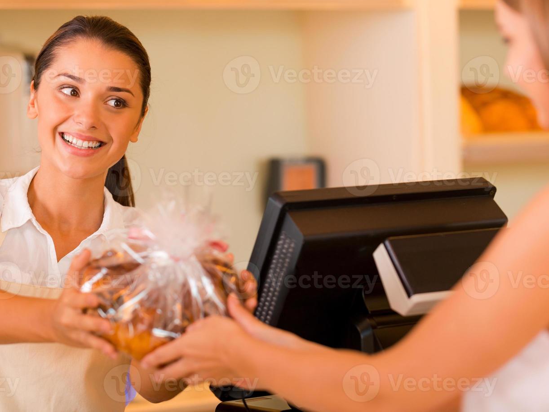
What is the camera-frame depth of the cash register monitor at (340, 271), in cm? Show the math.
Opposite edges: (254, 240), (506, 222)
Physical size across the line of sight ≈ 29.8 cm
Apparent size = √((506 − 254)² + (240 − 222)²) = 253 px
Focal length ≈ 1490 px
Depth = focal length × physical size / apparent size = 1490 × 29.8 / 253 = 175.5 cm
